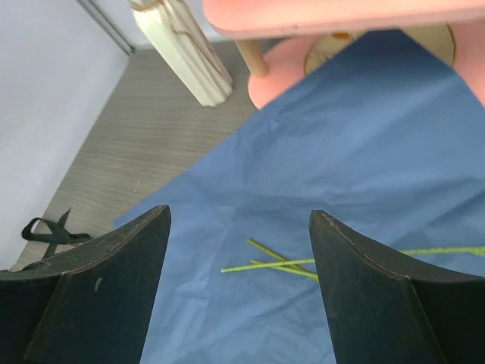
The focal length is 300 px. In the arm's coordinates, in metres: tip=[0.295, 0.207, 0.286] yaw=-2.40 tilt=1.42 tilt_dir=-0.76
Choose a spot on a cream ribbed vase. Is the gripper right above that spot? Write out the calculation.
Cream ribbed vase: pixel (167, 23)
Spot straight below the gripper: (330, 298)
Offset right in the image ≈ -0.149 m
Offset up in the image ≈ 0.358 m
Image right, in the arm's axes = (cos(yaw), sin(yaw)) = (cos(-2.40), sin(-2.40)) = (-0.737, -0.675)
Image up, in the arm's axes = (-sin(yaw), cos(yaw)) = (0.675, -0.737)
Move = offset right × image right + offset up × image up = -0.149 × (-0.737, -0.675) + 0.358 × (0.675, -0.737) = (0.351, -0.163) m
Goal = tip + move = (0.295, 0.207) + (0.351, -0.163) = (0.646, 0.044) m
Length of the move = √(0.351² + (-0.163)²) = 0.387 m
Lined up (within 0.02 m)? 0.387 ≥ 0.02, so no
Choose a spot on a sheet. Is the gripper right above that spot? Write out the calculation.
Sheet: pixel (373, 143)
Spot straight below the gripper: (330, 298)
Offset right in the image ≈ 0.086 m
Offset up in the image ≈ 0.180 m
Image right, in the arm's axes = (cos(yaw), sin(yaw)) = (cos(-2.40), sin(-2.40)) = (-0.737, -0.675)
Image up, in the arm's axes = (-sin(yaw), cos(yaw)) = (0.675, -0.737)
Move = offset right × image right + offset up × image up = 0.086 × (-0.737, -0.675) + 0.180 × (0.675, -0.737) = (0.058, -0.191) m
Goal = tip + move = (0.295, 0.207) + (0.058, -0.191) = (0.353, 0.016) m
Length of the move = √(0.058² + (-0.191)²) = 0.200 m
Lined up (within 0.02 m)? 0.200 ≥ 0.02, so no
